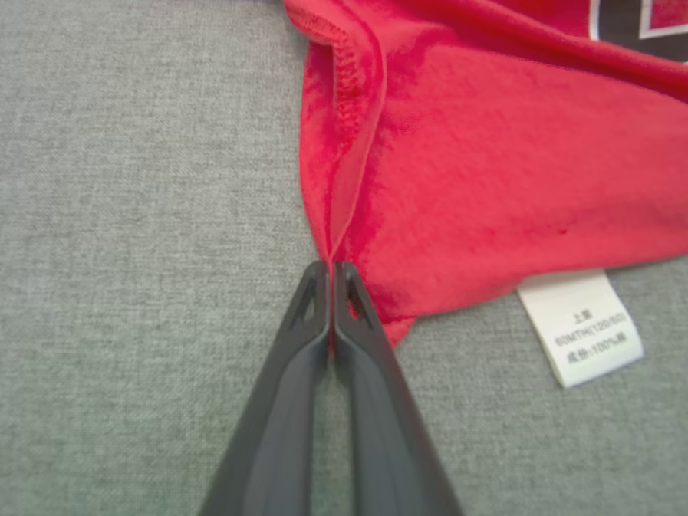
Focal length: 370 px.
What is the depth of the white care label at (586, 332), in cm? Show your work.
Actual size ≈ 2.9 cm
Endpoints: (559, 273), (605, 373)
Size in the image = √((605 − 559)² + (373 − 273)²) = 110 px
Distance = focal length × actual size ÷ size in the image = 370 × 2.9 ÷ 110 = 9.8 cm
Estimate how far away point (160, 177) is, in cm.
11.5
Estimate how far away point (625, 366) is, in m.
0.099
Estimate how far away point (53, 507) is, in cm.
8.2
